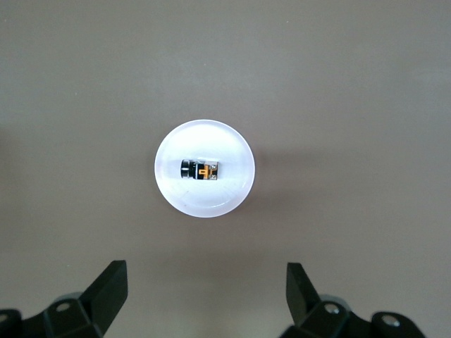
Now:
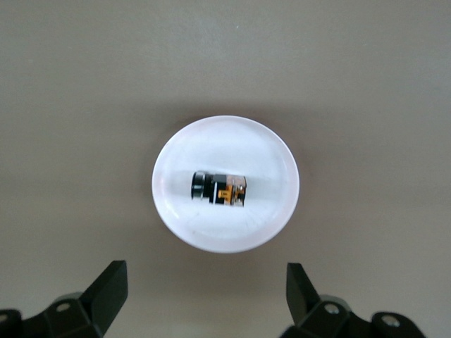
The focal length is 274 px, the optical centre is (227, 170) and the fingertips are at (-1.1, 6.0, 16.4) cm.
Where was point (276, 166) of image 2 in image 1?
[239, 154]
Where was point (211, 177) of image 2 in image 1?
[194, 162]
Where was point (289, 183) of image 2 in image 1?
[248, 164]
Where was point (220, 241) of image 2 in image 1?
[205, 210]
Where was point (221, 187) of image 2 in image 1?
[200, 167]
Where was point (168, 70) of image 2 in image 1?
[163, 93]
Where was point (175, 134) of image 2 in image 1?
[168, 135]
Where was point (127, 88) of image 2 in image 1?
[136, 106]
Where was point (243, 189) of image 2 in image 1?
[216, 168]
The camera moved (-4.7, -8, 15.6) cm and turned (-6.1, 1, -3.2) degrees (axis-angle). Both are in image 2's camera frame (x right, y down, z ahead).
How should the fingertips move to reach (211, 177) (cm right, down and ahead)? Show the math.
Match in image 1: (194, 162)
Lens distortion: small
Without the rotation = (194, 162) rotated by (6.1, -1, 3.2) degrees = (190, 131)
Parallax in y = 131 − 177 = -46 px
Pixels from centre = 131 − 170 = -39 px
Depth = (focal length × move down − pixels from centre × move ahead) ÷ parallax = (274 × (-8) − (-39) × 15.6) ÷ (-46) = (-2192 − (-608.4)) ÷ (-46) = -1583.6 ÷ (-46) = 34.4 cm
Right of the camera = (x − centre x) × depth ÷ focal length = (211 − 227) × 34.4 ÷ 274 = -2.0 cm
Down from the camera = (y − centre y) × depth ÷ focal length = (177 − 170) × 34.4 ÷ 274 = 0.9 cm
From the fingertips = (right, down, depth) − fingertips = (-2.0, 0.9, 34.4) − (-1.1, 6.0, 16.4) = (-0.9, -5.1, 18.0) cm
Between the fingers? no
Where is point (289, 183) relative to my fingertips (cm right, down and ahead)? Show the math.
Match in image 1: (248, 164)
Lens distortion: small
Without the rotation = (248, 164) rotated by (6.1, -1, 3.2) degrees = (244, 136)
Parallax in y = 136 − 183 = -47 px
Pixels from centre = 136 − 170 = -34 px
Depth = (focal length × move down − pixels from centre × move ahead) ÷ parallax = (274 × (-8) − (-34) × 15.6) ÷ (-47) = (-2192 − (-530.4)) ÷ (-47) = -1661.6 ÷ (-47) = 35.4 cm
Right of the camera = (x − centre x) × depth ÷ focal length = (289 − 227) × 35.4 ÷ 274 = 8.0 cm
Down from the camera = (y − centre y) × depth ÷ focal length = (183 − 170) × 35.4 ÷ 274 = 1.7 cm
From the fingertips = (right, down, depth) − fingertips = (8.0, 1.7, 35.4) − (-1.1, 6.0, 16.4) = (9.1, -4.3, 19.0) cm
Between the fingers? no
